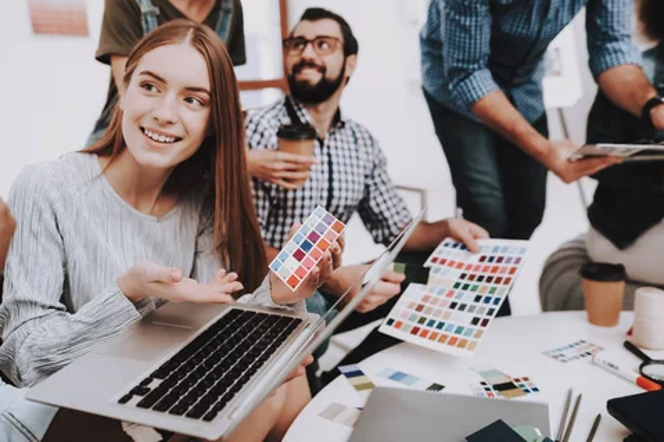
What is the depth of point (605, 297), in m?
1.159
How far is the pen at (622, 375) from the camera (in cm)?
93.9
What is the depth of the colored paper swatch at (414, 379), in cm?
95.7
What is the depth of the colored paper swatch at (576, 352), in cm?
104.5
